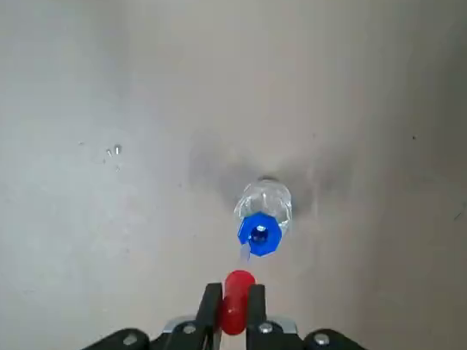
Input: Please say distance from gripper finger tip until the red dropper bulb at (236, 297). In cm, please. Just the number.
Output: 1.3
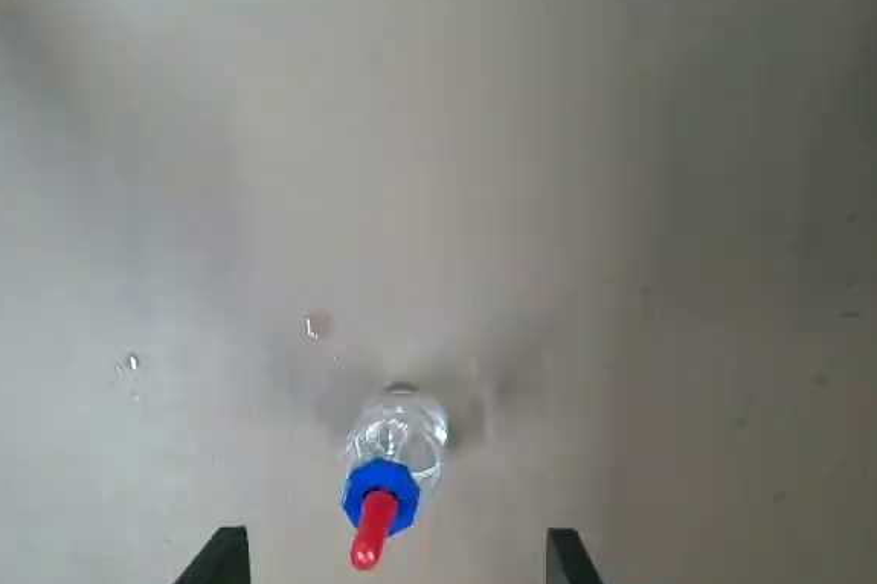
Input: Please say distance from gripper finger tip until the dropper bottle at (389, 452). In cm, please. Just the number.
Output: 13.3
